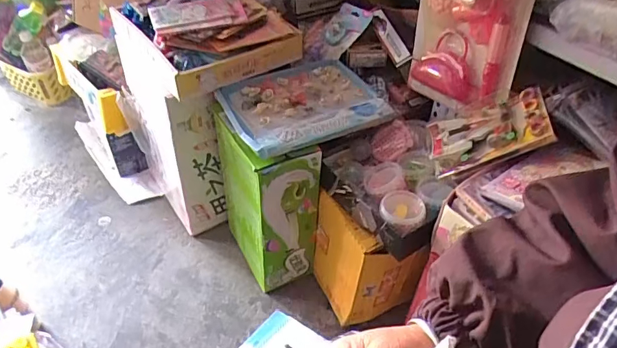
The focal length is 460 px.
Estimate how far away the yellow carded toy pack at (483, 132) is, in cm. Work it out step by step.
Edges: (429, 157), (548, 114)
True span ≈ 19.3 cm
Apparent span = √((548 - 429)² + (157 - 114)²) = 127 px
Distance = focal length · true span / apparent span = 460 · 19.3 / 127 = 69.9 cm
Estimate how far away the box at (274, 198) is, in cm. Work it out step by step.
Edges: (215, 105), (267, 292)
True span ≈ 37.9 cm
Apparent span = √((267 - 215)² + (292 - 105)²) = 194 px
Distance = focal length · true span / apparent span = 460 · 37.9 / 194 = 89.9 cm
